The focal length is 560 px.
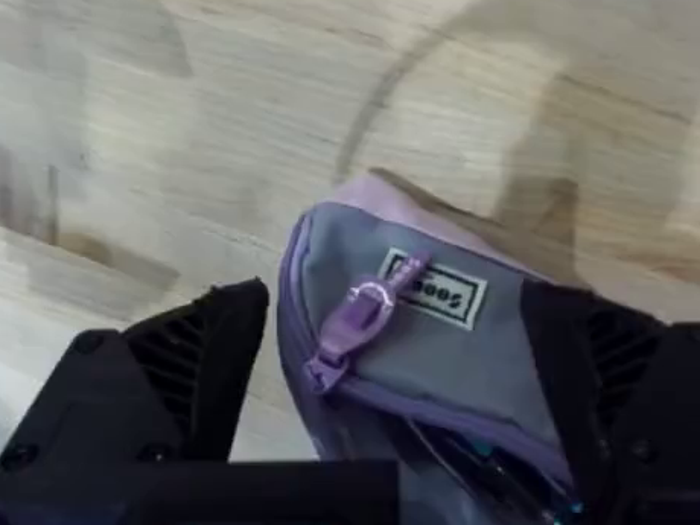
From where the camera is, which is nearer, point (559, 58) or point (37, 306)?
point (559, 58)

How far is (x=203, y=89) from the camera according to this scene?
26.8 centimetres

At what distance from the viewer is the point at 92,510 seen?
0.329 feet

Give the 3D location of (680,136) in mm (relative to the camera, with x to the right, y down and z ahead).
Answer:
(131, -50, 211)

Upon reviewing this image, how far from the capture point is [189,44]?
0.865 ft

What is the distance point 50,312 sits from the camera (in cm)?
33.8

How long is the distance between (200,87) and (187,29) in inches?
1.02

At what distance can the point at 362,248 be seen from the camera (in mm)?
210

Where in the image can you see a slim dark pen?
[496,475]

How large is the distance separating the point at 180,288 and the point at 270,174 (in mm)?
84

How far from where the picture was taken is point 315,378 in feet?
0.642

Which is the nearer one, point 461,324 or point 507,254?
point 461,324

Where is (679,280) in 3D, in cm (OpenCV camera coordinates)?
(13.9, 0.8, 22.6)

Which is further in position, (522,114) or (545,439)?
(522,114)

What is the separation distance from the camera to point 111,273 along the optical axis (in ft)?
1.037

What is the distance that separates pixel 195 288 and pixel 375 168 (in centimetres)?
12.0

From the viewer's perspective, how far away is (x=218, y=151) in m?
0.275

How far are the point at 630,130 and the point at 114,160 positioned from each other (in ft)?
0.807
